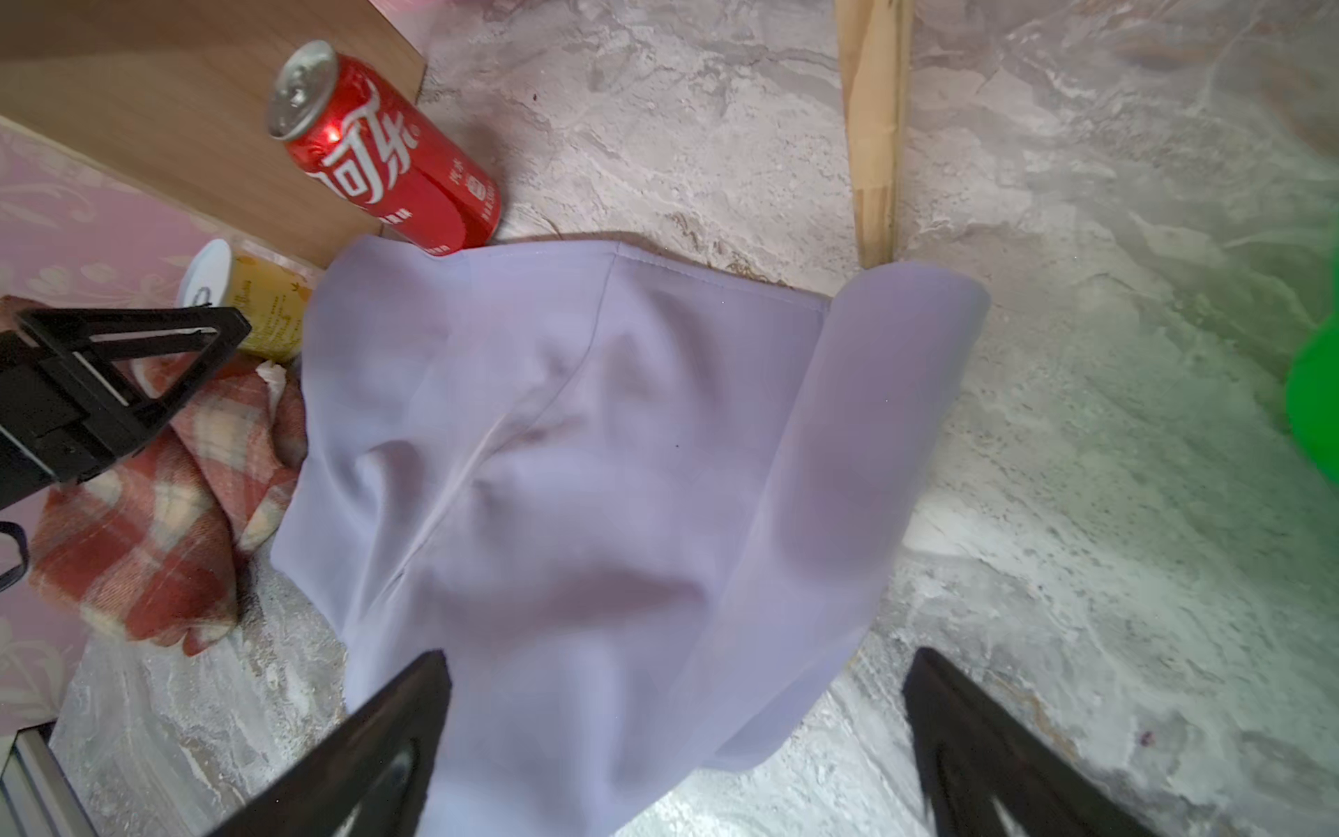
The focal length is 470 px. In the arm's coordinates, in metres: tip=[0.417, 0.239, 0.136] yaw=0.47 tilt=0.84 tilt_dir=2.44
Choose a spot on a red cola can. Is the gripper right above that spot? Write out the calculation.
Red cola can: at (360, 137)
Spot straight below the gripper: (783, 617)
Error right in the picture ≈ -0.181 m
Error up in the picture ≈ 0.213 m
Picture right, in the arm's axes = (cos(yaw), sin(yaw)) = (cos(0.47), sin(0.47)) = (0.892, 0.453)
Picture up, in the arm's axes = (-sin(yaw), cos(yaw)) = (-0.453, 0.892)
Move = error right × picture right + error up × picture up = -0.181 × (0.892, 0.453) + 0.213 × (-0.453, 0.892) = (-0.258, 0.108) m
New position = tip + move = (0.417, 0.239) + (-0.258, 0.108) = (0.159, 0.347) m
Length of the move = √((-0.258)² + 0.108²) = 0.280 m
Lined up (within 0.02 m)? 0.280 ≥ 0.02, so no
